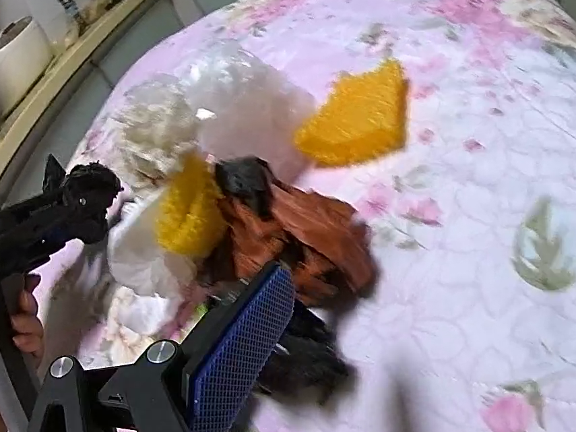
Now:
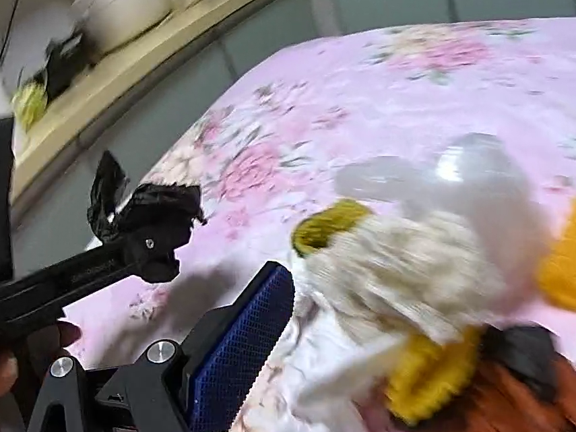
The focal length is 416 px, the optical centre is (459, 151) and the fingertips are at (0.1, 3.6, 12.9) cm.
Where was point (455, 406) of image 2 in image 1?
[224, 249]
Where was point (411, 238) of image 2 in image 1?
[140, 101]
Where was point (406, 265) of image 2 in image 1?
[137, 120]
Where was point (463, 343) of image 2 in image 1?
[186, 173]
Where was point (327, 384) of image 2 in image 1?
[123, 239]
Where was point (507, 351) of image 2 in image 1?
[226, 179]
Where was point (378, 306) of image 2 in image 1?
[140, 165]
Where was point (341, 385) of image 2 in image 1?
[138, 241]
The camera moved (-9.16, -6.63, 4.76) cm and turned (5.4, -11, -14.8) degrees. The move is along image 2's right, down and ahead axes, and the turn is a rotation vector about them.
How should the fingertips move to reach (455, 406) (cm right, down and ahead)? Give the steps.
Same point in image 1: (224, 249)
Lens distortion: too large to triangulate
Depth ≈ 15.1 cm
Right of the camera ≈ -0.2 cm
Down from the camera ≈ 10.7 cm
From the fingertips = (right, down, depth) − fingertips = (-0.2, 10.7, 15.1) − (0.1, 3.6, 12.9) = (-0.3, 7.1, 2.2) cm
Is that point where the fingertips would close? no
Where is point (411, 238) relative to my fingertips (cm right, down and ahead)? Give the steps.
Same point in image 1: (140, 101)
Lens distortion: too large to triangulate
Depth ≈ 13.5 cm
Right of the camera = (x − centre x) × depth / focal length = (411 − 459) × 13.5 / 416 = -1.6 cm
Down from the camera = (y − centre y) × depth / focal length = (238 − 151) × 13.5 / 416 = 2.8 cm
From the fingertips = (right, down, depth) − fingertips = (-1.6, 2.8, 13.5) − (0.1, 3.6, 12.9) = (-1.7, -0.8, 0.6) cm
Is that point where the fingertips would close? maybe
